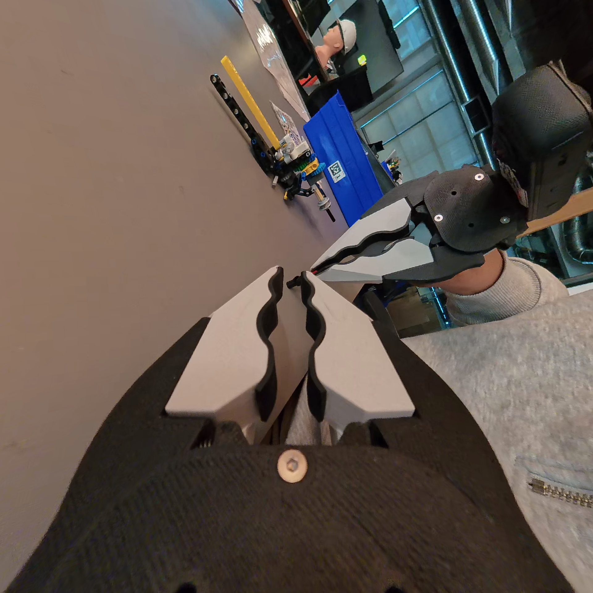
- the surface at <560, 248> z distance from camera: 3.320 metres
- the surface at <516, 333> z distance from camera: 0.242 metres
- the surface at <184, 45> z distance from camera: 0.250 metres
